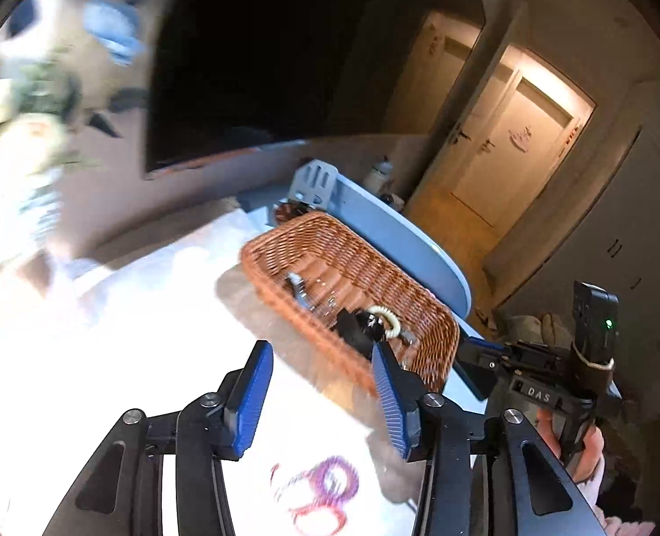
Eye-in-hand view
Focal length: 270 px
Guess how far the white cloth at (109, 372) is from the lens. 8.1 in
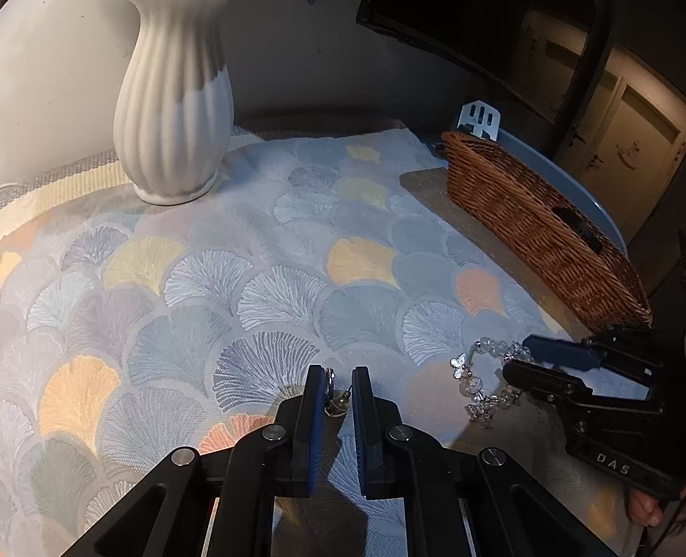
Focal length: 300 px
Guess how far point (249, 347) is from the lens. 5.5 in
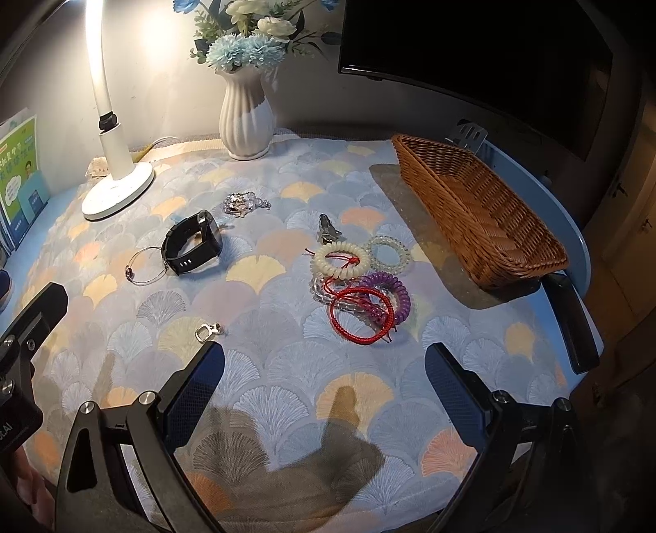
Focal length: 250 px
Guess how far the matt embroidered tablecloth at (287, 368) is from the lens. 7.2 in
